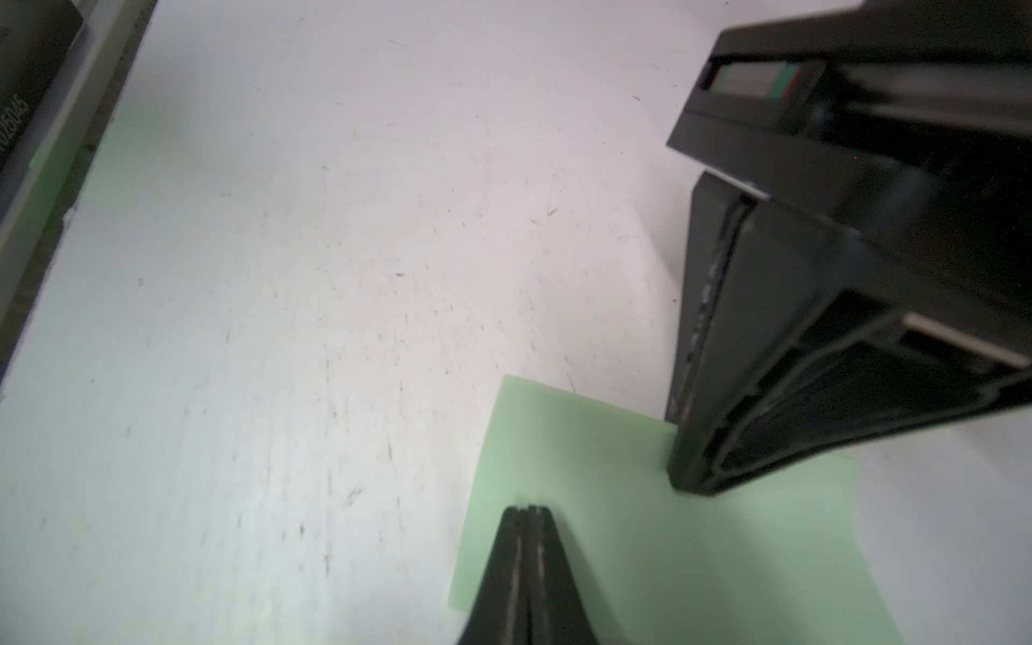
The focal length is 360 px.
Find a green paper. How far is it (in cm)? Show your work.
Pixel: (743, 565)
Edge pixels: (472, 490), (867, 572)
Size in the image = √((867 − 472)² + (572 − 490)²) = 403 px
Actual size ≈ 11.8 cm
Distance = focal length × actual size / size in the image = 360 × 11.8 / 403 = 10.5 cm
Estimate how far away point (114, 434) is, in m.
0.097
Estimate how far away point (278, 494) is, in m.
0.095
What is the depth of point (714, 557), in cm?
10.1
